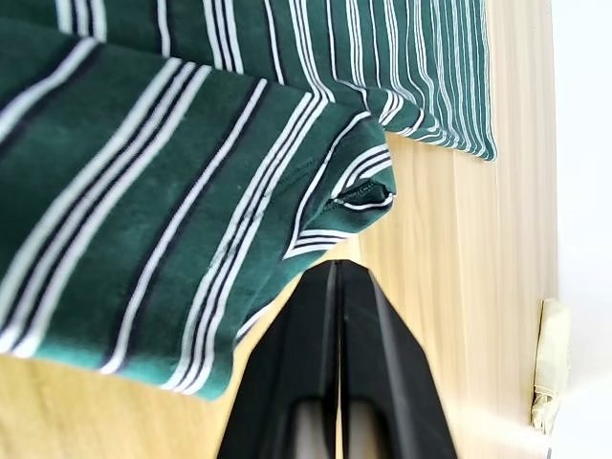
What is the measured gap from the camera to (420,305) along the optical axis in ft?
0.770

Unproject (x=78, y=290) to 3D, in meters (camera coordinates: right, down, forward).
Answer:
(-0.062, 0.012, 0.078)

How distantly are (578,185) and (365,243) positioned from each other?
2.208 ft

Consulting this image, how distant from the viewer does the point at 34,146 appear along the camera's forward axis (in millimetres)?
72

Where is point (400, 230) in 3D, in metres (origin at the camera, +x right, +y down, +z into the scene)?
(0.064, -0.009, 0.210)

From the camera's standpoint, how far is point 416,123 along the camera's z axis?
210 mm

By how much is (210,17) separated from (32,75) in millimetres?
57

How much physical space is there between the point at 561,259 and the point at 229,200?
778mm

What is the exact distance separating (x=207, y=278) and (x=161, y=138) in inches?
1.85

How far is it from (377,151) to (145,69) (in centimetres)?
9.3

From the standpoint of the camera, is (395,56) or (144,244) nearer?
(144,244)

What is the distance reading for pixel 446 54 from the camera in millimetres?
248

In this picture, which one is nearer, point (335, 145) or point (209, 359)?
point (209, 359)

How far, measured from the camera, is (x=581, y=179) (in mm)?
590

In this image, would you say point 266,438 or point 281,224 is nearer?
point 266,438

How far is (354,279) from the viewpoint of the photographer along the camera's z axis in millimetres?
77

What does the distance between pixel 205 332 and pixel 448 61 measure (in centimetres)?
28.8

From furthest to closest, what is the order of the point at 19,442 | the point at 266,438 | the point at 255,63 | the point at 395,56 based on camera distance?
the point at 395,56 → the point at 255,63 → the point at 19,442 → the point at 266,438

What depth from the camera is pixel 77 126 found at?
78 mm

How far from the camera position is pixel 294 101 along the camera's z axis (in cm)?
11.6

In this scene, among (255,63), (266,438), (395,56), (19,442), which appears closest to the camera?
(266,438)

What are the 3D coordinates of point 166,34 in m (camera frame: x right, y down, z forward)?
(-0.045, -0.066, 0.091)

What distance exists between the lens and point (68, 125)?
77 mm
